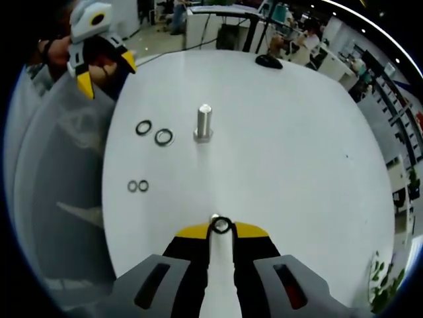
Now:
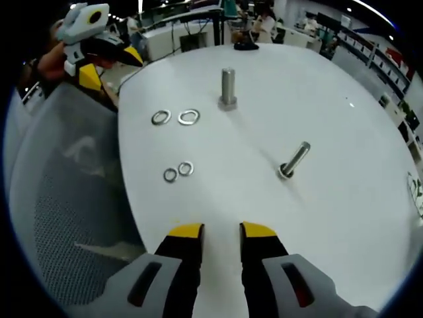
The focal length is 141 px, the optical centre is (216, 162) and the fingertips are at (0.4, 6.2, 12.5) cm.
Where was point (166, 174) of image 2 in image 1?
[130, 184]
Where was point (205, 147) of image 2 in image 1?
[164, 173]
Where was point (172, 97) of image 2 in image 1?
[162, 107]
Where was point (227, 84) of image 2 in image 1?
[203, 121]
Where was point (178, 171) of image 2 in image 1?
[138, 186]
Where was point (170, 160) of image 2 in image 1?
[136, 174]
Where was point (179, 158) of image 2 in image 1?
[142, 174]
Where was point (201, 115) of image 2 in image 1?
[175, 139]
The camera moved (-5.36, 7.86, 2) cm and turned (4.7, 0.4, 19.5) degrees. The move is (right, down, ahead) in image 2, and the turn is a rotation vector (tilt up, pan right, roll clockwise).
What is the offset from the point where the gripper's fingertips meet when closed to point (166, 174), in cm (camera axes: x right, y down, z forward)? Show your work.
In image 1: (130, 184)
Lens distortion: too large to triangulate
Estimated depth ≈ 16.4 cm
Right of the camera ≈ -6.1 cm
Down from the camera ≈ 1.4 cm
Offset = (right, down, depth) - fingertips = (-6.1, 1.4, 16.4) - (0.4, 6.2, 12.5) = (-6.5, -4.8, 3.9) cm
Between the fingers? no
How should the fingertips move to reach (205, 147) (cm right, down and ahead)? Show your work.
In image 1: (164, 173)
Lens distortion: small
Without the rotation = (164, 173) rotated by (-4.7, -0.4, -19.5) degrees = (171, 202)
Shift in y = 202 - 147 = 55 px
Pixels from centre = 202 - 162 = 40 px
Depth = (focal length * move down - pixels from centre * move ahead) / shift = (141 * 7.86 - 40 * 2) / 55 = (1108.26 - 80) / 55 = 1028.26 / 55 = 18.7 cm
Right of the camera = (x - centre x) * depth / focal length = (205 - 216) * 18.7 / 141 = -1.5 cm
Down from the camera = (y - centre y) * depth / focal length = (147 - 162) * 18.7 / 141 = -2.0 cm
Offset = (right, down, depth) - fingertips = (-1.5, -2.0, 18.7) - (0.4, 6.2, 12.5) = (-1.9, -8.2, 6.2) cm
Between the fingers? no
